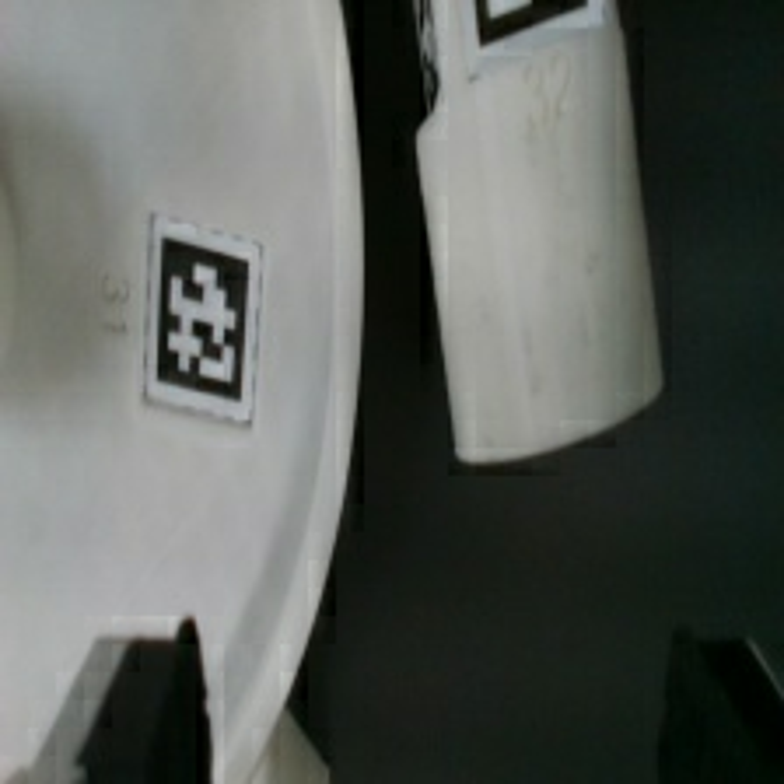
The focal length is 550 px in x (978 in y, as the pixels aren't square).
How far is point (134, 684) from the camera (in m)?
0.073
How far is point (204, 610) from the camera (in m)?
0.138
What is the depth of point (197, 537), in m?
0.137
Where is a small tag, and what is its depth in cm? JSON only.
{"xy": [204, 288], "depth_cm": 12.9}
